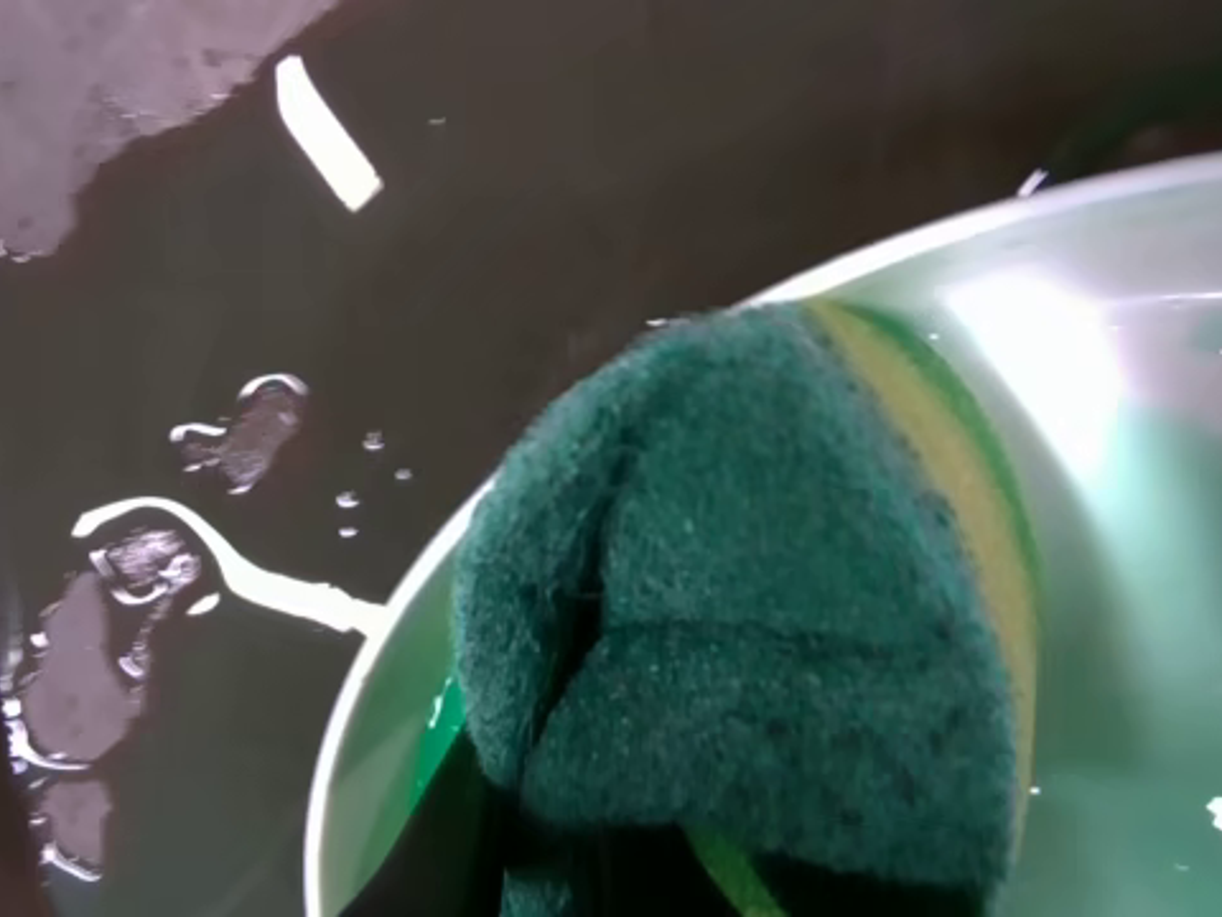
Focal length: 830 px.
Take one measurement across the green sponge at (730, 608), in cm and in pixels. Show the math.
True size ≈ 5.5 cm
Edge pixels: (456, 610), (1032, 606)
Apparent size = √((1032 − 456)² + (610 − 606)²) = 576 px
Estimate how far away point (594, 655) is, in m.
0.07
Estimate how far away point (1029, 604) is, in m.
0.08
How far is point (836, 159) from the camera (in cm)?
8.1
